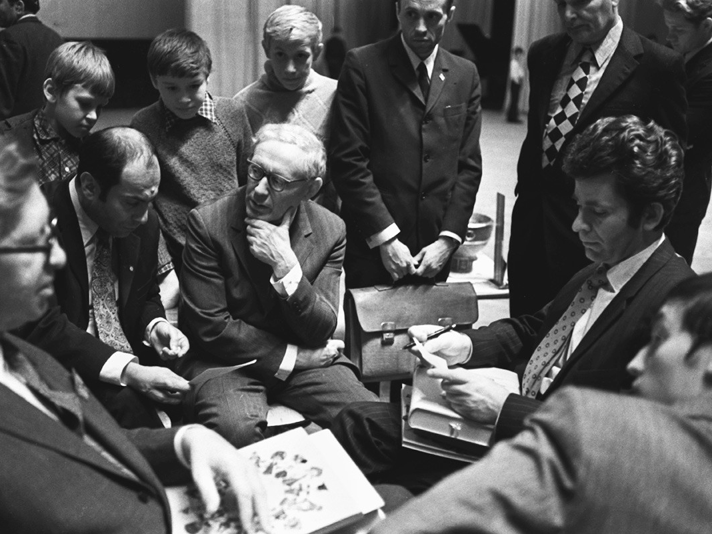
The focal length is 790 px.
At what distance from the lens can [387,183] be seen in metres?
3.33

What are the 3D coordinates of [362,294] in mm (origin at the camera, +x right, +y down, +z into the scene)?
(24, 103, 2953)

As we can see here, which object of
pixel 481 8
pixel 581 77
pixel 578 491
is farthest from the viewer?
pixel 481 8

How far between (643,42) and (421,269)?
129 cm

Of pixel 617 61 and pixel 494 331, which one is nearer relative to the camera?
pixel 494 331

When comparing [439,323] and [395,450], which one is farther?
[439,323]

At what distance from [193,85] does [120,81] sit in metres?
4.60

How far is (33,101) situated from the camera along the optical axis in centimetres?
374

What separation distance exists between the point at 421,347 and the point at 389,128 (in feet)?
4.43

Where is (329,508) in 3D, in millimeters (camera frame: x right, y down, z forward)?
(-51, 458, 1493)

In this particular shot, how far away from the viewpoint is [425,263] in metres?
3.27

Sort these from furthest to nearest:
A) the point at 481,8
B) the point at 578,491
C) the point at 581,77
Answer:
1. the point at 481,8
2. the point at 581,77
3. the point at 578,491

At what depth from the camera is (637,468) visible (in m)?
0.97

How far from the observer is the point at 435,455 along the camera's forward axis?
2.14m

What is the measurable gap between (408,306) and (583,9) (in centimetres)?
136

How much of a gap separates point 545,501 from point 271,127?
197 cm

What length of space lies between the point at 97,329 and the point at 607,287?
159 cm

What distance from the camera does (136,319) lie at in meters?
2.65

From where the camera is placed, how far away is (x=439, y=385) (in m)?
2.13

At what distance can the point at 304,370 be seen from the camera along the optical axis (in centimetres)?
273

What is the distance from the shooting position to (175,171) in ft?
9.98

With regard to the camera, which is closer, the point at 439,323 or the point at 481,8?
the point at 439,323

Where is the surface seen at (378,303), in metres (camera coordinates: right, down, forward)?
(0.08, 0.14, 2.95)
